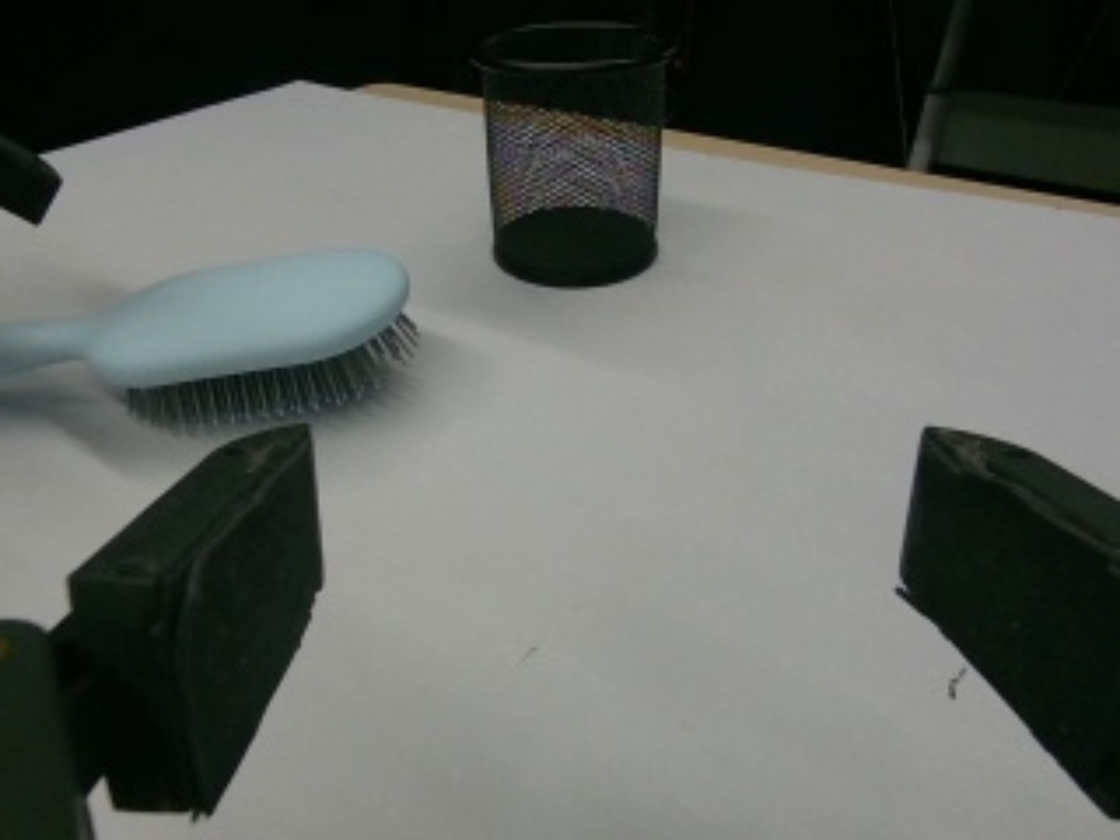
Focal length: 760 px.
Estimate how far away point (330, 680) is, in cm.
19.4
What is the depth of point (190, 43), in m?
1.267
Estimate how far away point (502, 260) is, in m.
0.371
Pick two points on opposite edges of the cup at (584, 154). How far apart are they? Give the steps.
Actual size ≈ 7.6 cm
Edges: (488, 154), (659, 154)
Size in pixels = 659 - 488 = 171 px
